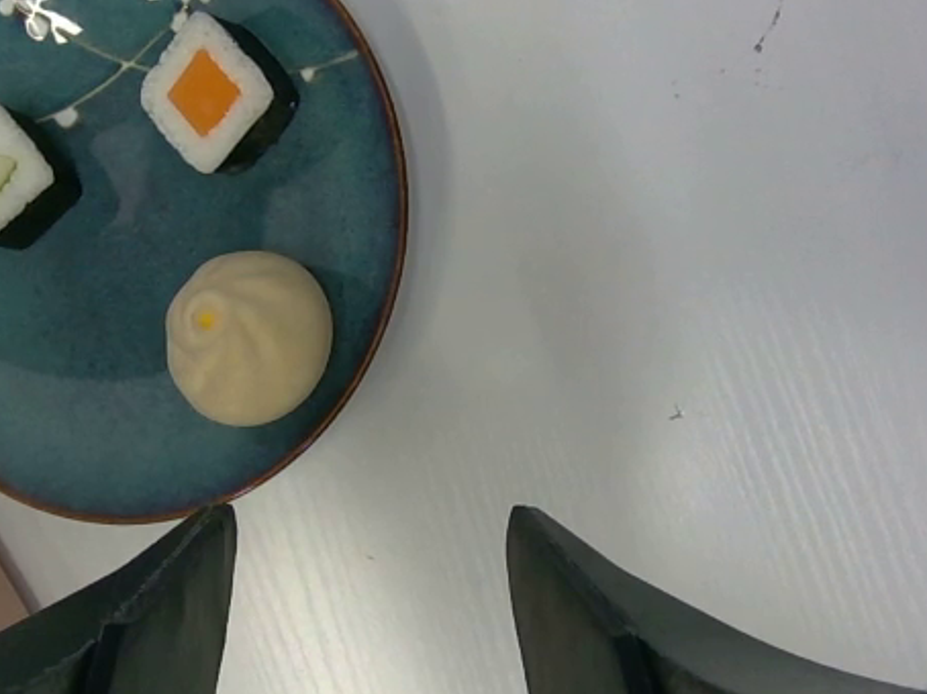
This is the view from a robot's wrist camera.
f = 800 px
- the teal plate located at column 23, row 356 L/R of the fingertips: left
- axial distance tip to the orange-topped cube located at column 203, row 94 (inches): 6.7
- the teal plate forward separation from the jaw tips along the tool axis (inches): 5.4
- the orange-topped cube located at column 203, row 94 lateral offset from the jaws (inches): left: 2.2
